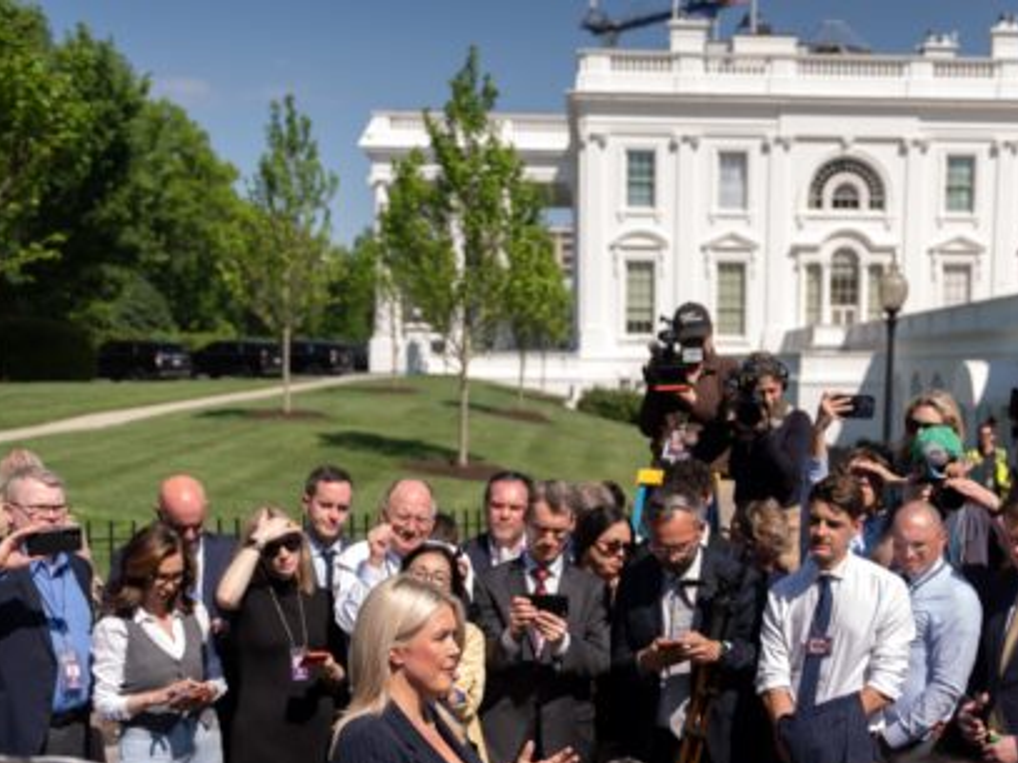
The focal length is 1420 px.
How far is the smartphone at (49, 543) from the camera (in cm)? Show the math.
Edge pixels: (24, 548), (82, 536)
Real size parallel to the image plane ≈ 18.7 cm
Size in pixels = √((82 - 24)² + (548 - 536)²) = 59 px
Distance = focal length · real size / size in pixels = 1420 · 18.7 / 59 = 450.1 cm
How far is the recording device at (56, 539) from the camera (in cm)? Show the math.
Edge pixels: (23, 548), (82, 537)
Real size parallel to the image plane ≈ 18.9 cm
Size in pixels = √((82 - 23)² + (548 - 537)²) = 60 px
Distance = focal length · real size / size in pixels = 1420 · 18.9 / 60 = 447.3 cm
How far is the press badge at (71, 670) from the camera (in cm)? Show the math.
Edge pixels: (73, 649), (73, 691)
Real size parallel to the image plane ≈ 14.5 cm
Size in pixels = 691 - 649 = 42 px
Distance = focal length · real size / size in pixels = 1420 · 14.5 / 42 = 490.2 cm
